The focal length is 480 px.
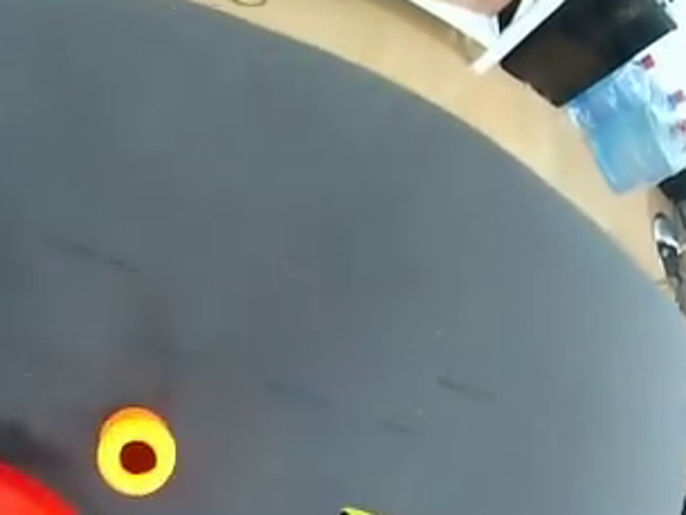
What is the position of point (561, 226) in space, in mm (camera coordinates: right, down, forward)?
(174, -32, 348)

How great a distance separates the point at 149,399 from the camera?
0.193m

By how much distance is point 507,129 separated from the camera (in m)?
1.447

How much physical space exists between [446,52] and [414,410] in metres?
1.434

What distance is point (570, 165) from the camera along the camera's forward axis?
5.101 feet

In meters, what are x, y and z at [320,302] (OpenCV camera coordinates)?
(-0.012, 0.023, 0.242)

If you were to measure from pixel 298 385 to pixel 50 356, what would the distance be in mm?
119

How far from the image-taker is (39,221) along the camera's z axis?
19.3cm

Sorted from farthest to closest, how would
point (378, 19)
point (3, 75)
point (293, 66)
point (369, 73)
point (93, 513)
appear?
point (378, 19) → point (369, 73) → point (293, 66) → point (3, 75) → point (93, 513)

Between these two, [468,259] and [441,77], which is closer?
[468,259]

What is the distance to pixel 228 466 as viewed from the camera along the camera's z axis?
0.200 m

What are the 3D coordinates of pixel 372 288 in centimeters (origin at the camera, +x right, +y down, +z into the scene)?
(1.6, 1.6, 25.7)

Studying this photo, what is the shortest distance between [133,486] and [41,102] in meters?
0.203

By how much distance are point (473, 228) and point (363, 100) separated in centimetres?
10.4

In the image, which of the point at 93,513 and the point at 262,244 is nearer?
the point at 93,513

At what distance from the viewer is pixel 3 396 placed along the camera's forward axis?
0.539 feet

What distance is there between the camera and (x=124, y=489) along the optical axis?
136 mm

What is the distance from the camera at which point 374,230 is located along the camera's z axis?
0.879 feet

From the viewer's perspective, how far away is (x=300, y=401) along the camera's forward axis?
223 mm

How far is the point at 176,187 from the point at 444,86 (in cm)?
131.9

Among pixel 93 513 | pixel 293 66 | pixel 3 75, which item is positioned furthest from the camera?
pixel 293 66

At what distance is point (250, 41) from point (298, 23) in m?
1.103
